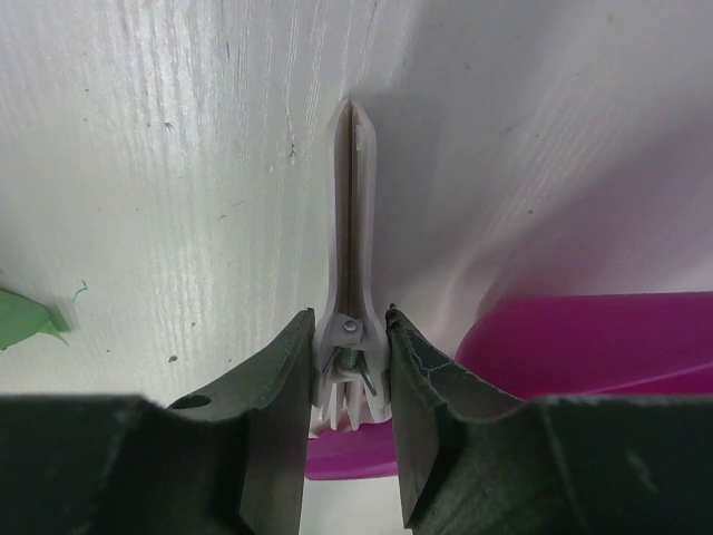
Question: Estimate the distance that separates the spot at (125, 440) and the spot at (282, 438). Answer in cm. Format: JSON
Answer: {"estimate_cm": 4.7}

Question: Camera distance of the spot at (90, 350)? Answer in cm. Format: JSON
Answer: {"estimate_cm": 20.1}

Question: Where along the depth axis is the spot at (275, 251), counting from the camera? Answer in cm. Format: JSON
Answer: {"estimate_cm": 15.4}

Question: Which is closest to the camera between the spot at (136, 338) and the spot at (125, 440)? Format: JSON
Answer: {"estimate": "spot at (125, 440)"}

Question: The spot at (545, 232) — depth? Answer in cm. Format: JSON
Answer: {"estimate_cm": 14.3}

